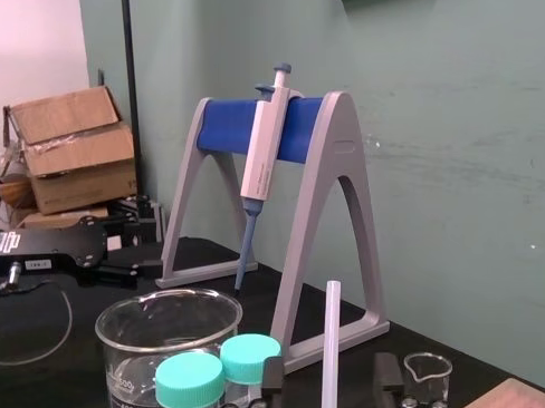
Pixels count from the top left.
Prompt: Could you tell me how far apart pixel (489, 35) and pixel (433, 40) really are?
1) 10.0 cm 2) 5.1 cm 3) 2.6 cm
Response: 1

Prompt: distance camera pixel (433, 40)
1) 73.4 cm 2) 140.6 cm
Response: 1

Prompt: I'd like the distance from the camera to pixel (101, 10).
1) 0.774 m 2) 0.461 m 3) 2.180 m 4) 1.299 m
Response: 3

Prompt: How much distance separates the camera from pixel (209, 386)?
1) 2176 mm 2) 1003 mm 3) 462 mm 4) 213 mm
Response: 4

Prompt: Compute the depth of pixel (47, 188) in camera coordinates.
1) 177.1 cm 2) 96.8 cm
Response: 1

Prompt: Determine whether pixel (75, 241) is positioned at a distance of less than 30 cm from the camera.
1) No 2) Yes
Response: 1

